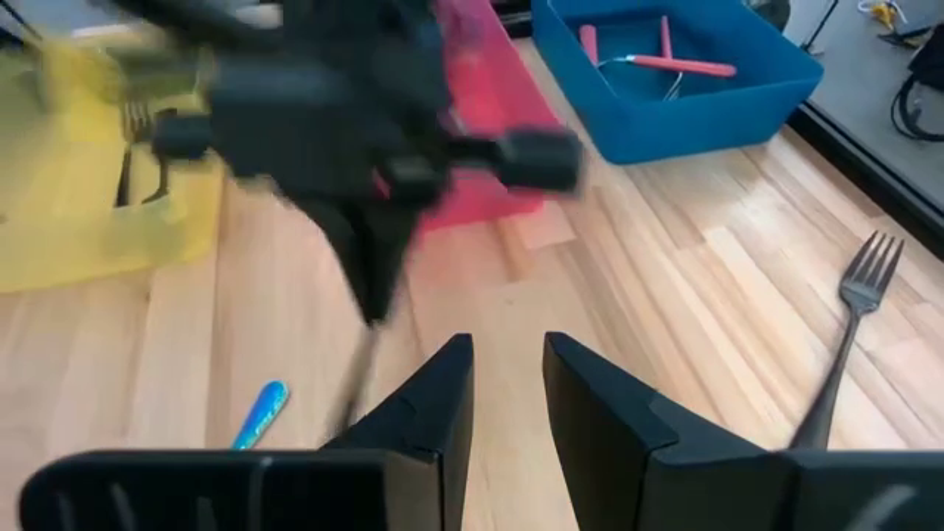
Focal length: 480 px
- tool tip to the fork @ (x=870, y=272) along axis: 22.6 cm
- lateral correction for the fork @ (x=870, y=272): right
